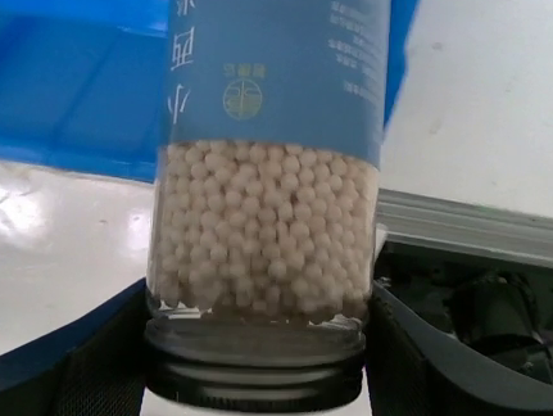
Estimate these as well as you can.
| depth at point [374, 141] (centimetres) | 12.2 |
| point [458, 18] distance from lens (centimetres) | 27.1 |
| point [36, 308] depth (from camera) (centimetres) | 48.6 |
